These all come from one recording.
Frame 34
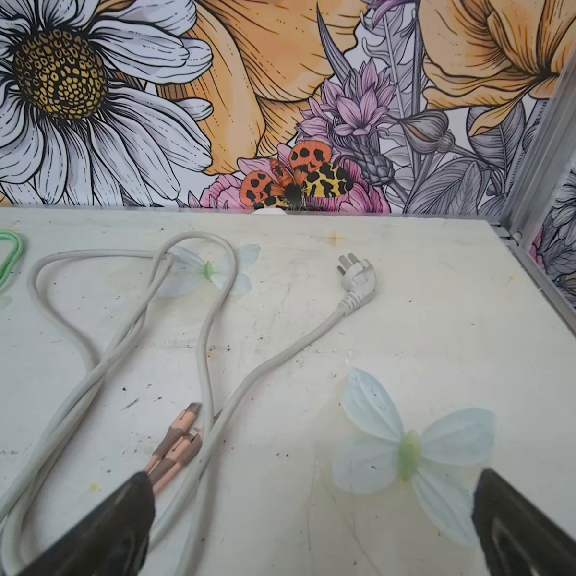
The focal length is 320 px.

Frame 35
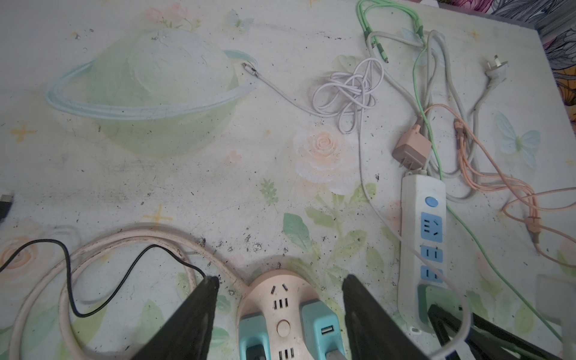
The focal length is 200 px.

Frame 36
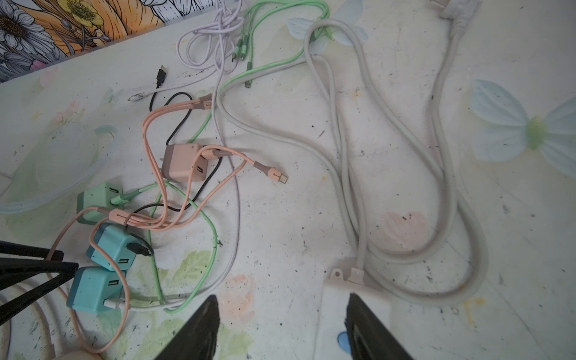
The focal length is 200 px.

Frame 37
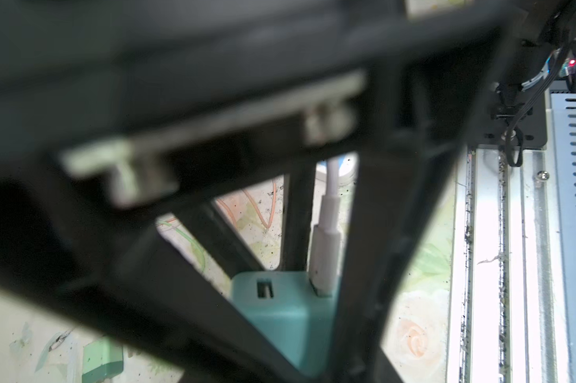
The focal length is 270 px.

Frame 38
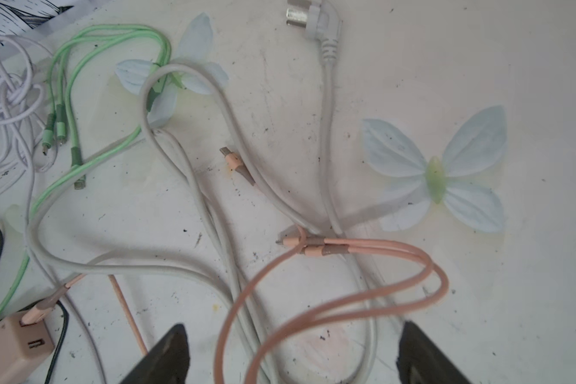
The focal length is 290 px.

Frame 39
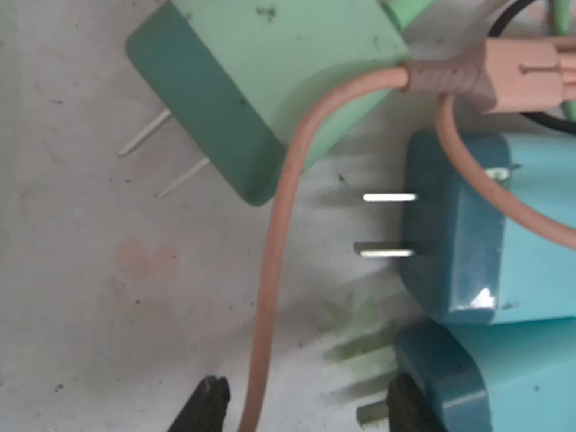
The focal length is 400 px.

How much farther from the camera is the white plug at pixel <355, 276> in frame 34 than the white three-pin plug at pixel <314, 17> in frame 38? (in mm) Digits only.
62
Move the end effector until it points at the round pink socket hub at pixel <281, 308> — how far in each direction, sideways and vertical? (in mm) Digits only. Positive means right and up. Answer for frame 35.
(2, -136)
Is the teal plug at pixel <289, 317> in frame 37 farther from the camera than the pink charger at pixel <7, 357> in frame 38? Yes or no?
No.
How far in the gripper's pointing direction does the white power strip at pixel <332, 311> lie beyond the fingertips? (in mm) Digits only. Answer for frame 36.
38
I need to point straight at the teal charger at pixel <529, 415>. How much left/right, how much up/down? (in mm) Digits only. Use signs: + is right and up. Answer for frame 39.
(54, -3)
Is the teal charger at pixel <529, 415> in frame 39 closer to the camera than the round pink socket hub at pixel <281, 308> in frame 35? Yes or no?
Yes.
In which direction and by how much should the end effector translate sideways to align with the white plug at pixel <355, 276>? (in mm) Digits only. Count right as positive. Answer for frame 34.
41
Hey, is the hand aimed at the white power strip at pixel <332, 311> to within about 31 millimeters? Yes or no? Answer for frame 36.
No.
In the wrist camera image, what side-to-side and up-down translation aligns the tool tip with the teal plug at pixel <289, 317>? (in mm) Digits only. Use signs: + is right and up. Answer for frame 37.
(1, 25)
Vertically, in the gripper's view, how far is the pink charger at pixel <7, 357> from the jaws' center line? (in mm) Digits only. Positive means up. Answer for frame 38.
-125
